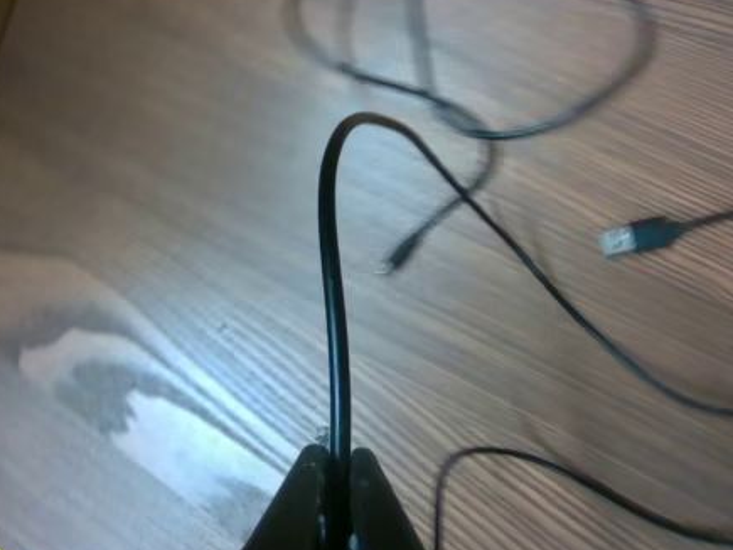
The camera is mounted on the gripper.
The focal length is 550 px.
The point at (607, 255) is how far from the camera?
Answer:
Around 278 mm
From the camera, how far is the point at (513, 397)?
Answer:
Around 295 mm
Quick one: depth of the point at (455, 424)?
Answer:
Around 305 mm
Which is further off, the point at (487, 285) or the point at (187, 333)?
Answer:
The point at (187, 333)
Let me know whether the point at (194, 512) is farther from the camera than 300 mm. Yes or no?
Answer:
Yes
Based on this photo, what's the distance between the point at (194, 512) and the point at (513, 397)?
Answer:
Around 225 mm
The point at (393, 424) closer than 700 mm to the lens? Yes or no?
Answer:
Yes
Determine the distance from the point at (455, 424) to the point at (187, 333).
Answer:
Around 178 mm
